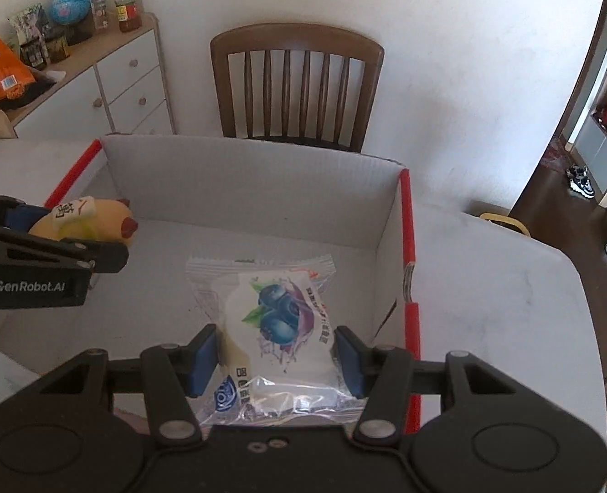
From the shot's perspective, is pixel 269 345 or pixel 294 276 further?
pixel 294 276

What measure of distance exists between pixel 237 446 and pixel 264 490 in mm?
12

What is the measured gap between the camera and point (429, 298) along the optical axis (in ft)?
0.997

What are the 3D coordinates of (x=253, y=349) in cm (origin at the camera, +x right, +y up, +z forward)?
(-1.8, -3.8, 11.8)

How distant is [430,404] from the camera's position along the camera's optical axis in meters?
0.241

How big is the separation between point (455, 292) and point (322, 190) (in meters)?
0.165

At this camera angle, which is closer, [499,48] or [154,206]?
[154,206]

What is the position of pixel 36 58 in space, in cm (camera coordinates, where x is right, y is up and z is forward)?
(-69.2, 50.9, 58.1)

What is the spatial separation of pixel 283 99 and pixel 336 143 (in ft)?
0.680

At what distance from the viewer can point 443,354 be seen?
0.270 m

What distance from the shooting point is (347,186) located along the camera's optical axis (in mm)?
273

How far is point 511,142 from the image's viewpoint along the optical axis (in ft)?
2.928

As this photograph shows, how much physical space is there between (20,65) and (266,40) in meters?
0.588

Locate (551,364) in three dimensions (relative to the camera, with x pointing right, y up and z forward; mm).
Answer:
(257, -117, 264)

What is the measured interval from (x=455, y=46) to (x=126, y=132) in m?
0.947

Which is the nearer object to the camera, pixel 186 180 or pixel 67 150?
pixel 186 180

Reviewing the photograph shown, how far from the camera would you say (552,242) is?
1422 mm

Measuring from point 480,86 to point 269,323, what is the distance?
38.23 inches

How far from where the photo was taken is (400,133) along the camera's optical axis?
0.983 meters

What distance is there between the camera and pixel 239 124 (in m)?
0.964

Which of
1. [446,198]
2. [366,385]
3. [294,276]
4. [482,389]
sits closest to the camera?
[482,389]

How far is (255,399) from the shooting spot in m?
0.111

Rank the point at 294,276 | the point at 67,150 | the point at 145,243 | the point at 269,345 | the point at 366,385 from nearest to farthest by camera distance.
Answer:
the point at 366,385
the point at 269,345
the point at 294,276
the point at 145,243
the point at 67,150
